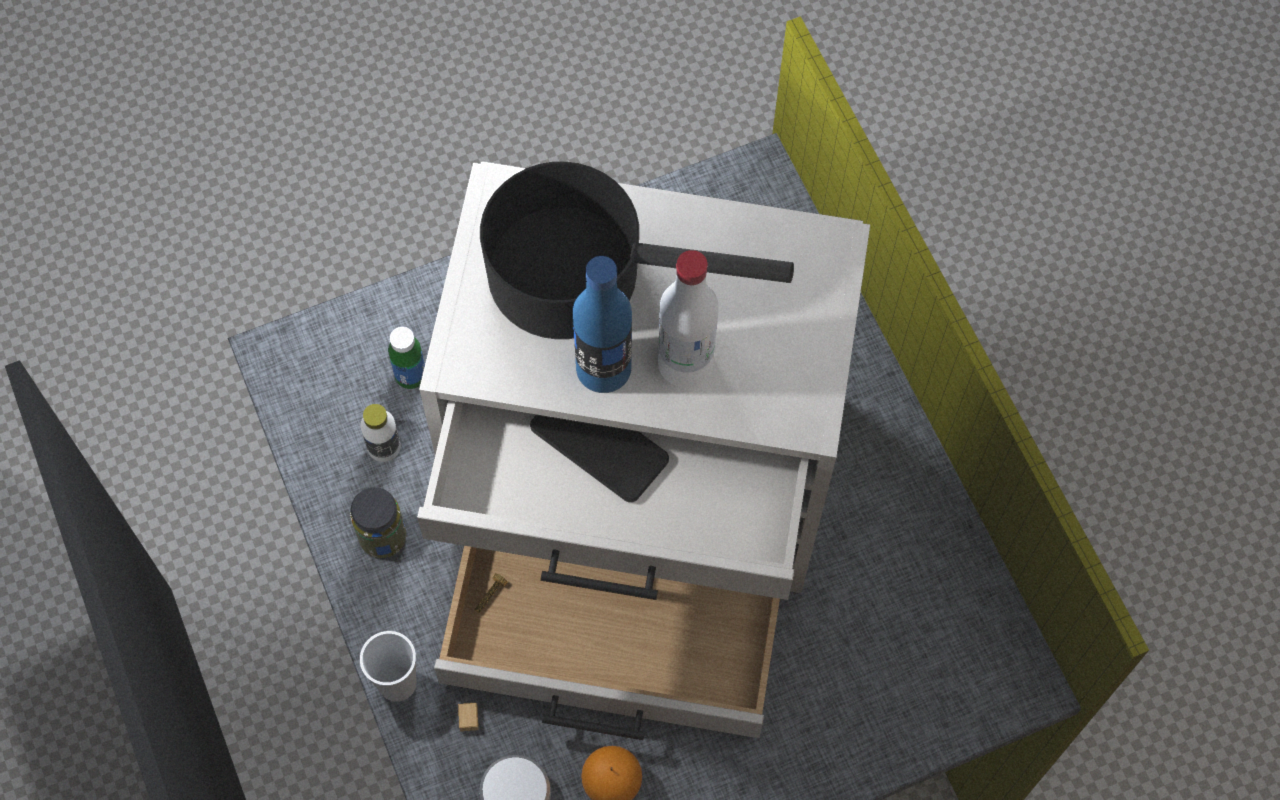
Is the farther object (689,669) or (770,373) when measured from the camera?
(689,669)

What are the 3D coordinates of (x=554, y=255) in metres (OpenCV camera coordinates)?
(-0.095, -0.160, 2.218)

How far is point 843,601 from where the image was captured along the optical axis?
2.548 m

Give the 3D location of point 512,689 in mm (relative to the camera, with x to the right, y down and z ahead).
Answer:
(-156, 353, 2449)

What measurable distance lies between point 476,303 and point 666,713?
1.889ft

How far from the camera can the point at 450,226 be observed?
3672 mm

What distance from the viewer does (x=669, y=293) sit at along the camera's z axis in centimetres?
202.2

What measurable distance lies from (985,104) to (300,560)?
152.9 centimetres

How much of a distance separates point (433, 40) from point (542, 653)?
1692 millimetres

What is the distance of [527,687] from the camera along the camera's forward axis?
2.428 meters

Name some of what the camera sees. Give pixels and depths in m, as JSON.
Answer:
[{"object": "bottle", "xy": [602, 329], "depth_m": 2.021}, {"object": "cup", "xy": [390, 664], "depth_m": 2.495}]

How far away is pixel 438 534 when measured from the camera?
2.158 metres

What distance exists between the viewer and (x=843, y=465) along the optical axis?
262.2cm

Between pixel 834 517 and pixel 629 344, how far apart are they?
0.608 metres

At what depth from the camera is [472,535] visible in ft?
7.027

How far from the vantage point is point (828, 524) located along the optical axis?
2589 mm

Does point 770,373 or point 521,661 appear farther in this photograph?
point 521,661
